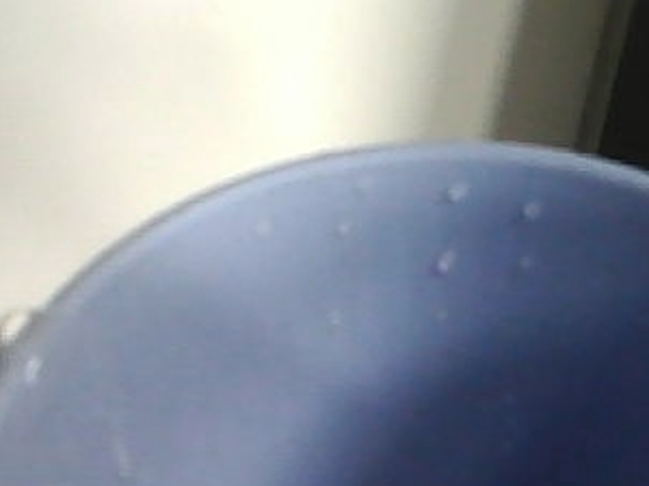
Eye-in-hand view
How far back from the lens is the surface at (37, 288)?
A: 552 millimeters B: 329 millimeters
B
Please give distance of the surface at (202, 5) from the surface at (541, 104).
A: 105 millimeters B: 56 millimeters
A
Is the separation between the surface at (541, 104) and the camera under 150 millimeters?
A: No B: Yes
A
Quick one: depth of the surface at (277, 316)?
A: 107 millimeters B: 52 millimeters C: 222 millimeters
A
